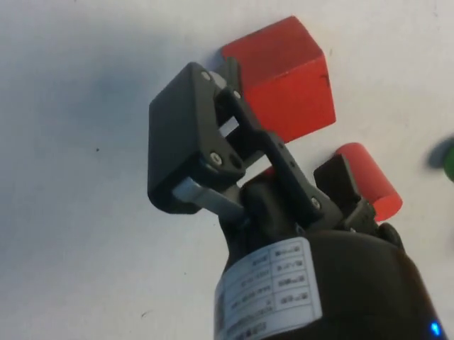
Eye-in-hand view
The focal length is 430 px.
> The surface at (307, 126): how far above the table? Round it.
Its height is 5cm.
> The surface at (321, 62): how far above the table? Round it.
It's 5cm up.
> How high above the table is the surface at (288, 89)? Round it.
Its height is 5cm.
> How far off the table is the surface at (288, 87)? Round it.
It's 5cm up.
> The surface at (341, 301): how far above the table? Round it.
It's 19cm up.
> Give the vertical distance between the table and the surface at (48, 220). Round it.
It's 0cm up.
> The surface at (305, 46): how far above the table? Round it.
Its height is 4cm.
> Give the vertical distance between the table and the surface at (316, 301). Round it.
It's 19cm up.
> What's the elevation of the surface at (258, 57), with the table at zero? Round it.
Its height is 3cm.
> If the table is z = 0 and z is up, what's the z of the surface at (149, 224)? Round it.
Its height is 0cm.
